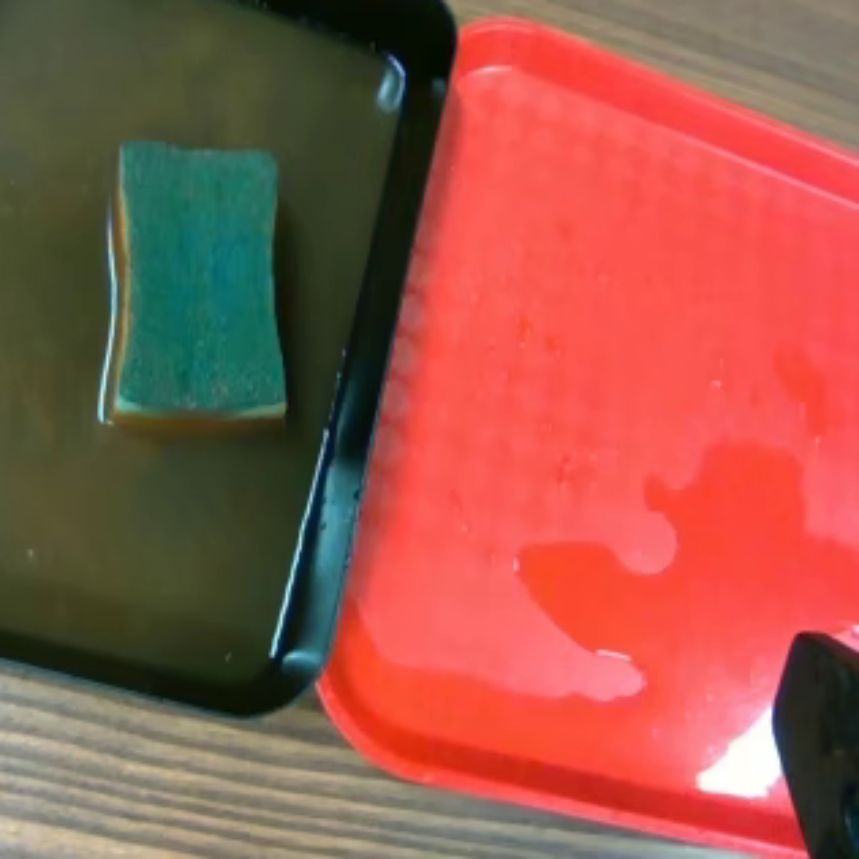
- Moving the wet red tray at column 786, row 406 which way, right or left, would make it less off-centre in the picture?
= left
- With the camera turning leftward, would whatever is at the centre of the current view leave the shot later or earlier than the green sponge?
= earlier
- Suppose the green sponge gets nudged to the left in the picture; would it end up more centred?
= no
